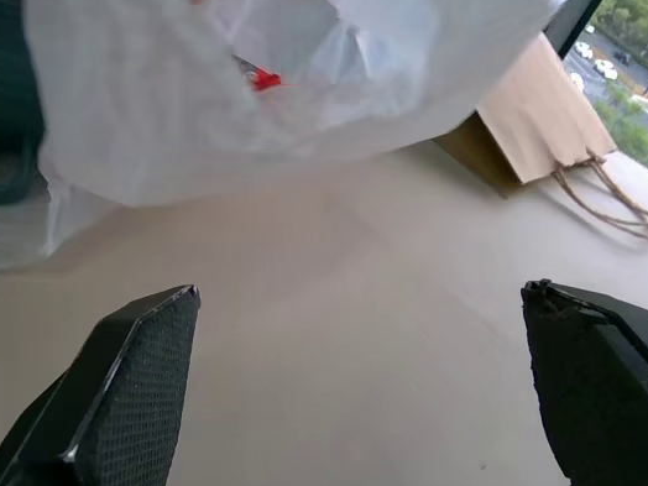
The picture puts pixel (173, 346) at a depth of 8.7 cm.
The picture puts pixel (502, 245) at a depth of 33.1 cm.
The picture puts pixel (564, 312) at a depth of 8.5 cm.
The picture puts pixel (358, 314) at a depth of 24.0 cm.
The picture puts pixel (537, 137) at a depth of 41.0 cm.
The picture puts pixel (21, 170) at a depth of 20.0 cm.
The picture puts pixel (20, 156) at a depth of 20.3 cm.
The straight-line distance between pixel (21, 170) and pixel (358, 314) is 16.2 cm.
